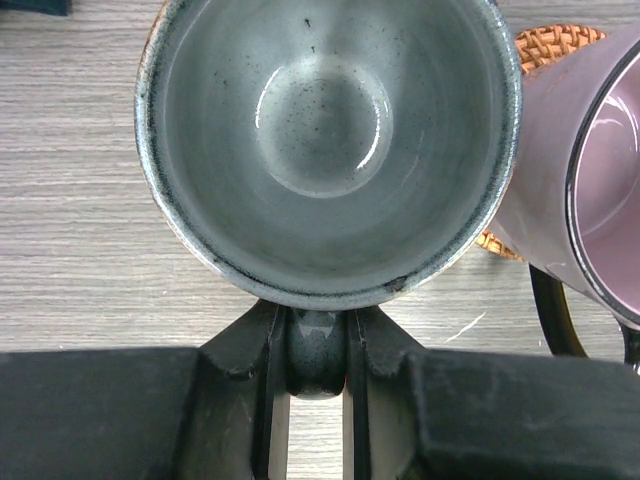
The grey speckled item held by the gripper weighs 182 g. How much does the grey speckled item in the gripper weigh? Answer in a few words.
182 g

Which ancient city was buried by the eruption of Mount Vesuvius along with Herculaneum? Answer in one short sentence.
Pompeii was buried along with Herculaneum in 79 AD.

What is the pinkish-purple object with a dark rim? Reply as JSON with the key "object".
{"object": "mug"}

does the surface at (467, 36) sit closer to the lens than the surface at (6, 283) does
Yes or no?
yes

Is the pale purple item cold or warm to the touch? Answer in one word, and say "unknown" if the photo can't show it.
Unknown

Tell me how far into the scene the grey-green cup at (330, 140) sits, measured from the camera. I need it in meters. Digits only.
0.126

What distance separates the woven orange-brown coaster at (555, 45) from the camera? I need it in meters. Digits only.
0.171

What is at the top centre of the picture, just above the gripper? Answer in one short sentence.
It is a grey-green ceramic cup with a speckled inside.

